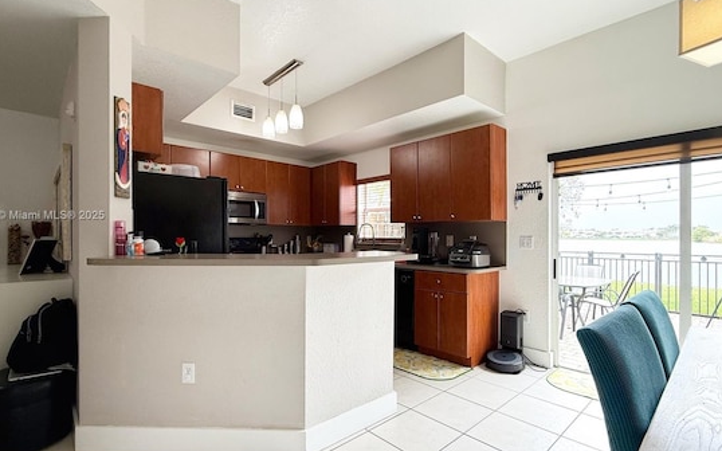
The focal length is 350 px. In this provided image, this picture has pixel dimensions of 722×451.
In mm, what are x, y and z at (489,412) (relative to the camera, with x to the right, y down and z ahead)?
(926, 1349, 2559)

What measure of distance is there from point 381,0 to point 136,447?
338 cm

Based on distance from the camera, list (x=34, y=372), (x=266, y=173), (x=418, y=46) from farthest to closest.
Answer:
(x=266, y=173), (x=418, y=46), (x=34, y=372)

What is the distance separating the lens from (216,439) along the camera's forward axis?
2.05m

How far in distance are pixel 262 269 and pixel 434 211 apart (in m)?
2.41

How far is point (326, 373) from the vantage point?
216 centimetres

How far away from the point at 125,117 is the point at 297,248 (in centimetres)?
352

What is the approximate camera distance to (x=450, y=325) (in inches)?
138

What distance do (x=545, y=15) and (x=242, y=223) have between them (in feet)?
13.0

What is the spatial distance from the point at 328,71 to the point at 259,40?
0.86 metres

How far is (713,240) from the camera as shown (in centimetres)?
268

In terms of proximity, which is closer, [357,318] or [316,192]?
[357,318]

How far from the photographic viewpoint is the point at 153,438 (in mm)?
2044

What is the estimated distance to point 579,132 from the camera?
124 inches

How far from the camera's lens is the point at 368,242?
5.17 meters

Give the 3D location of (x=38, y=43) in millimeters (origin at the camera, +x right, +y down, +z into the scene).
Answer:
(-2165, -1223, 2316)

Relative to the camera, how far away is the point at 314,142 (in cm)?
473

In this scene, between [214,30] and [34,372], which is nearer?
[34,372]

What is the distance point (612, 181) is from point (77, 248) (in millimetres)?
4239

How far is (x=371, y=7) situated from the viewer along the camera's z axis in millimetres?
2702

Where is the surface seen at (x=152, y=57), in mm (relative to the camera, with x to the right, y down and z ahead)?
(-1457, -1179, 2411)

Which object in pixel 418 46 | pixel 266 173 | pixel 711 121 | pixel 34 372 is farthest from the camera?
pixel 266 173

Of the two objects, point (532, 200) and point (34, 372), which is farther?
point (532, 200)
